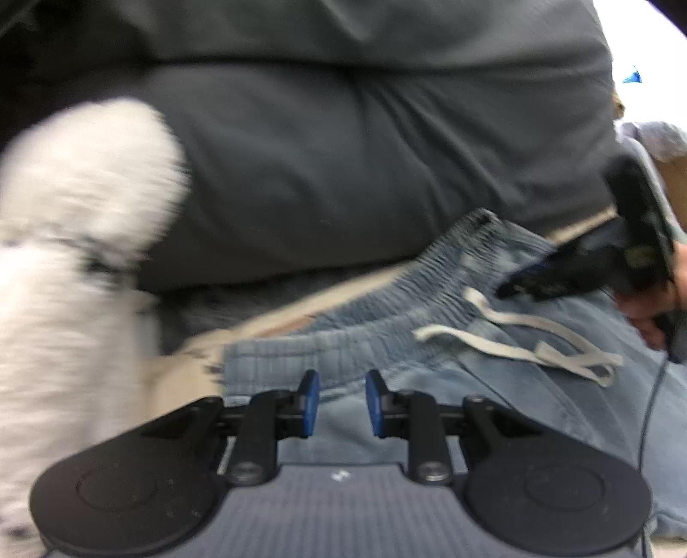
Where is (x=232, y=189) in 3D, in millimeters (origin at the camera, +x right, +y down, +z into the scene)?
(-89, -87, 237)

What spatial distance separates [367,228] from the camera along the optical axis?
0.304 m

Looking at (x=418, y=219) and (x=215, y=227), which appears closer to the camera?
(x=215, y=227)

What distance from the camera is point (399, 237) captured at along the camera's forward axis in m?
0.324

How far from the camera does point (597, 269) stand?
0.170 meters

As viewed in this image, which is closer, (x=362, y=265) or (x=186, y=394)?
(x=186, y=394)

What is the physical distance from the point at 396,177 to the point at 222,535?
0.962 feet

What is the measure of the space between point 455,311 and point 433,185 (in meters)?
0.129

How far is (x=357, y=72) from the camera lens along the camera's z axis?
0.780ft

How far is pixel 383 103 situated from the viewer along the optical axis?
252 millimetres

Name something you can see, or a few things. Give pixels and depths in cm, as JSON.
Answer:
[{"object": "cream drawstring", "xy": [509, 350], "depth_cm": 23.4}, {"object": "white fluffy black-spotted plush", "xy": [77, 257], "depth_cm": 9.7}]

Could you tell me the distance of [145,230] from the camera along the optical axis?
0.137 m

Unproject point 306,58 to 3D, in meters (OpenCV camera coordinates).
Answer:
(-0.030, -0.204, 0.214)

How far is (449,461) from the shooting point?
2.37 inches

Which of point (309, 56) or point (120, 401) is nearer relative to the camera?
point (120, 401)

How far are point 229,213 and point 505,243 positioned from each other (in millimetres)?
270

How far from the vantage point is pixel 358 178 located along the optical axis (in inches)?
10.56

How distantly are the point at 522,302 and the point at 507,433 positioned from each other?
230 millimetres
